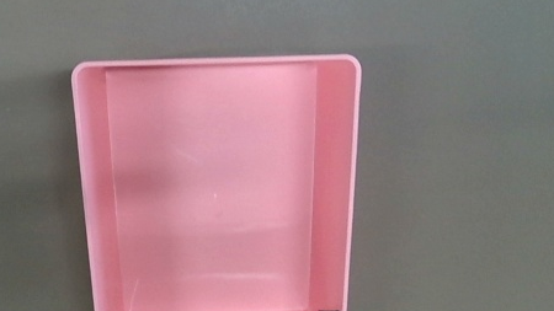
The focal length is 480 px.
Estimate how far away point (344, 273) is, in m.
0.451
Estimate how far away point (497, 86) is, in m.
0.505
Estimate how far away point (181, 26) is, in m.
0.475
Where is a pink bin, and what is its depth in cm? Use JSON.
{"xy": [217, 219], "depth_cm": 53.3}
